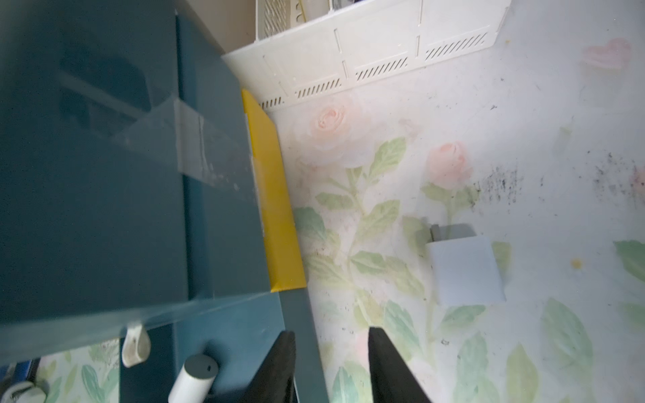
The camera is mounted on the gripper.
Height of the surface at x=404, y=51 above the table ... 3 centimeters
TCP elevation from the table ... 15 centimeters
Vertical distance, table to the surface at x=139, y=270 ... 18 centimeters
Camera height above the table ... 25 centimeters
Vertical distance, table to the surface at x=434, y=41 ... 3 centimeters
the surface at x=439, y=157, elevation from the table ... 0 centimeters
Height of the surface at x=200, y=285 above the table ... 15 centimeters
